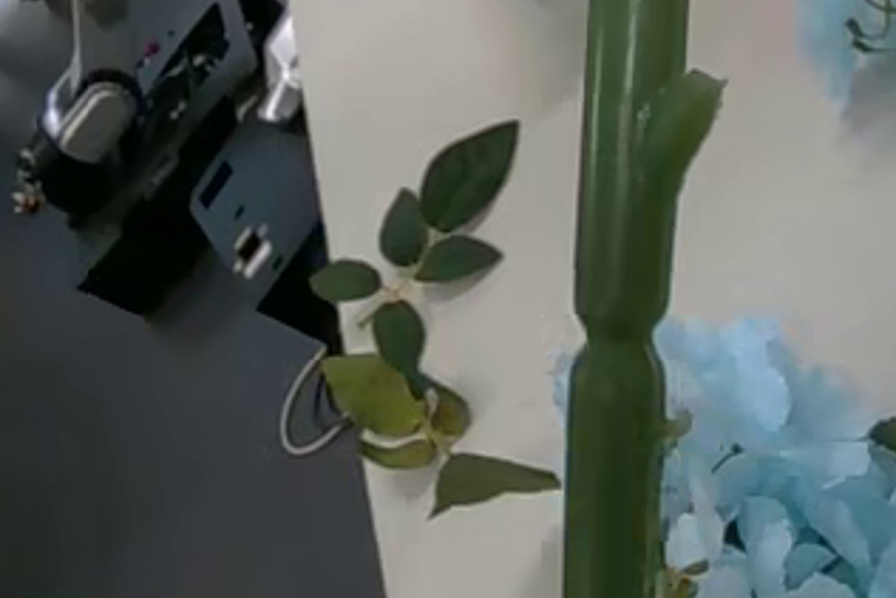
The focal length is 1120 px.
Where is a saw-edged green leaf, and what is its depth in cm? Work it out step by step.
Location: (460, 179)
Edges: (422, 208), (514, 147)
Span in pixels = sqrt((514 - 422)^2 + (208 - 147)^2) = 110 px
Real span: about 6.4 cm
Depth = focal length * real span / span in pixels = 1120 * 6.4 / 110 = 65.2 cm
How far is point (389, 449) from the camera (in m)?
0.580
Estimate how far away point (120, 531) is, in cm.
230.8
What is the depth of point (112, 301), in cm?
253.5
